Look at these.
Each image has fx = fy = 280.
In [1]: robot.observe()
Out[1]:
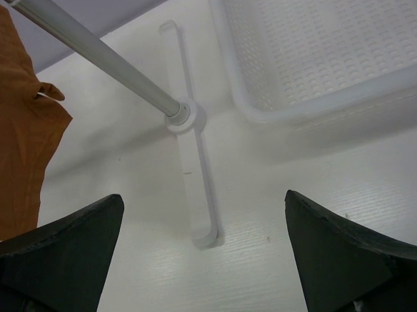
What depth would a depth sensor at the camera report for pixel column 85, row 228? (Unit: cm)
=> 10.7 cm
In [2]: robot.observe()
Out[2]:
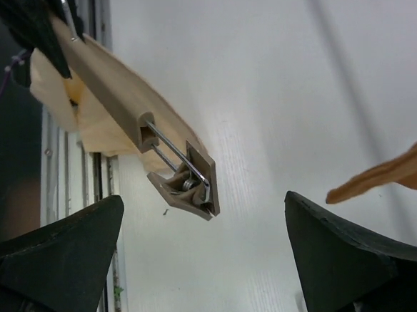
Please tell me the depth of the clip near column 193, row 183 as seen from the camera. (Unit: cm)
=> 13.8 cm
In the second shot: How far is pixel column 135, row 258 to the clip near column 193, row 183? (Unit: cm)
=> 33.8 cm
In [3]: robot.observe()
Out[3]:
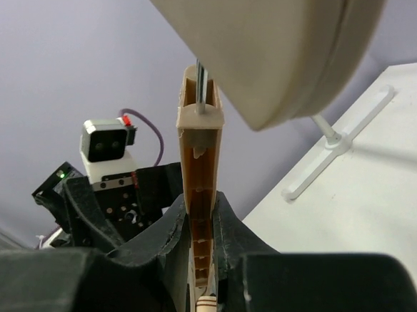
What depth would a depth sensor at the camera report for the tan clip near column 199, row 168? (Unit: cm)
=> 10.9 cm
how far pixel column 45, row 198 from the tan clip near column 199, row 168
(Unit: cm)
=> 30.0 cm
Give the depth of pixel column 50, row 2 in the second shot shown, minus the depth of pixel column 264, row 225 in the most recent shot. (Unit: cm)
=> -48.2 cm
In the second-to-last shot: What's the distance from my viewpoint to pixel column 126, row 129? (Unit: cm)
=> 16.2 cm
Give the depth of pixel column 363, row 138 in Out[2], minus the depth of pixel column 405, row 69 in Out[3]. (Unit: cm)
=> -23.5 cm
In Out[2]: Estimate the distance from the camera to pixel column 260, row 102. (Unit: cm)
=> 50.4 cm
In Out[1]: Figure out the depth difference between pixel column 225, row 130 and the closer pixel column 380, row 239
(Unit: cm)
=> 32.0 cm
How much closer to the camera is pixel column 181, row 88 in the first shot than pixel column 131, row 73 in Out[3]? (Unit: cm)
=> 26.0 cm
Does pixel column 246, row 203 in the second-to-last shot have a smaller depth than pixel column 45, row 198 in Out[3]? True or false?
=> false
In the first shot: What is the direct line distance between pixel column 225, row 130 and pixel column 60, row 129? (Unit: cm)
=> 21.4 cm
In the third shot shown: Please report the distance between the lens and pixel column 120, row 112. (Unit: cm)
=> 71.0 cm
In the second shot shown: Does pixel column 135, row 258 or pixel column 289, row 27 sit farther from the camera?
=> pixel column 289, row 27
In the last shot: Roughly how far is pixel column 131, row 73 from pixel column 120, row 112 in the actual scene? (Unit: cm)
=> 10.0 cm
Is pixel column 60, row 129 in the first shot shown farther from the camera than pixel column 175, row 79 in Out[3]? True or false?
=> false
